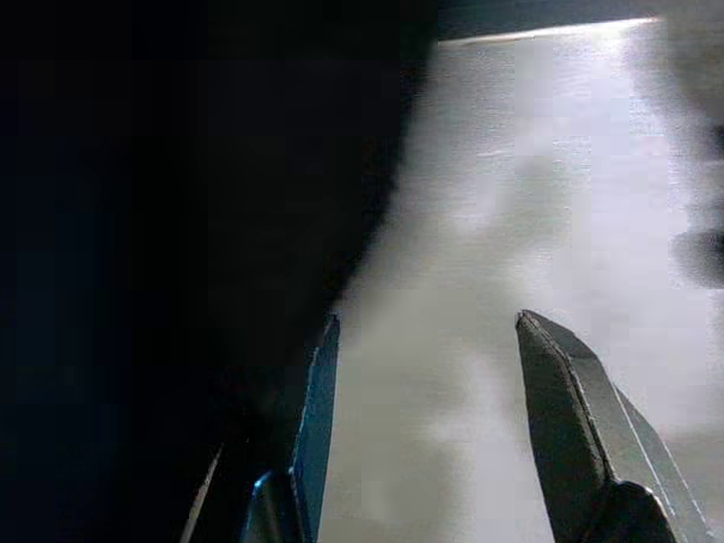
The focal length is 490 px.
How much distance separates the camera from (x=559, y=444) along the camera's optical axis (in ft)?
0.276

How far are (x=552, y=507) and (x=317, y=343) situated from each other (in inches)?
2.01

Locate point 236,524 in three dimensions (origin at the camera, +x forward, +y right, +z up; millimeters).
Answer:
(67, -17, -35)

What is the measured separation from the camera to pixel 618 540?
0.230 ft

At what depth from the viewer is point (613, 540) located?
7.1 centimetres

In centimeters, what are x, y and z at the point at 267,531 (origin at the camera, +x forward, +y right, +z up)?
(7.2, -1.4, -3.8)

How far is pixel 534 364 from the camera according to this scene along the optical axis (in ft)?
0.325

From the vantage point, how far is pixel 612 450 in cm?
7.0

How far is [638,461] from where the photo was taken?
0.068m

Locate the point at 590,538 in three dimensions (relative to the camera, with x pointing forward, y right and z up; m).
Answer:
(0.074, 0.035, -0.041)

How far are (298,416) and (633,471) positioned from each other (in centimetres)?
4.9

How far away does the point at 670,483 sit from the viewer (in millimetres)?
66

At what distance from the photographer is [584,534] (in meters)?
0.075

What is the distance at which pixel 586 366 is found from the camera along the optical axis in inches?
3.29
